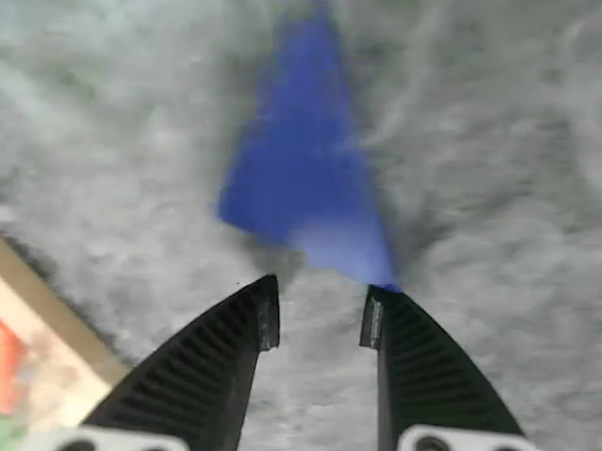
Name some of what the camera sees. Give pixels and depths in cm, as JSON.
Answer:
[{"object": "tray", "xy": [47, 327], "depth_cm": 12.2}, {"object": "dark blue triangle", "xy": [303, 177], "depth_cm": 10.7}]

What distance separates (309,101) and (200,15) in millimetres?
27

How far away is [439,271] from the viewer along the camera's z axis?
0.118 m

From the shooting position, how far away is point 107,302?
5.03 inches

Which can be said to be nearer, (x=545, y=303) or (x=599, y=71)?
(x=599, y=71)

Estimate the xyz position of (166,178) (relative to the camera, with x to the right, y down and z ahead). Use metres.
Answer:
(-0.031, -0.011, 0.108)

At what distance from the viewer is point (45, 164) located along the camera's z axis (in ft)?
0.353

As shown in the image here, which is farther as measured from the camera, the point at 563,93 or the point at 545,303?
the point at 545,303

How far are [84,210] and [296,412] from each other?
0.287 ft

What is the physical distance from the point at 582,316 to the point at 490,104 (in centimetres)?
6.7

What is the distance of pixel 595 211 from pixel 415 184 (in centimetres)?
4.3

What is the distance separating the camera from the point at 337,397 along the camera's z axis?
0.471 feet

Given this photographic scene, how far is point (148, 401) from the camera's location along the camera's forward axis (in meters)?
0.086

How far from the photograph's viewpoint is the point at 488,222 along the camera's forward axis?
0.110 m

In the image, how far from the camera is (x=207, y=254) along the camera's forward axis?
11.9cm

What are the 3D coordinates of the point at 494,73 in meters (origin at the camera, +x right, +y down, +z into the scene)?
(0.039, -0.031, 0.094)

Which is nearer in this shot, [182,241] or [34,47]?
[34,47]

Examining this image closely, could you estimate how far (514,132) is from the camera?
0.099 metres
